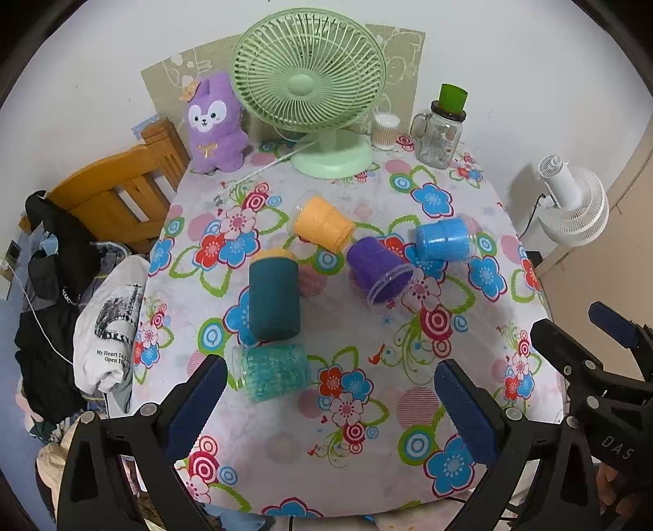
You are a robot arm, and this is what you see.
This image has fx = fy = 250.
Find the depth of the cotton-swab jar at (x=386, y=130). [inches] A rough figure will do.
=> 18 inches
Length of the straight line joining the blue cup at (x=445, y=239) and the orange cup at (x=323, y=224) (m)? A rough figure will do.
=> 0.17 meters
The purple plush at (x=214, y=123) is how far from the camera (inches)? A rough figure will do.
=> 15 inches
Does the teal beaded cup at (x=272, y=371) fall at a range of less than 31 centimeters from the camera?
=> yes
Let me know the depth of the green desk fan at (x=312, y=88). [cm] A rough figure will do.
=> 25 centimeters
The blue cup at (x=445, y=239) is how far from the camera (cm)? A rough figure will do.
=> 32 centimeters
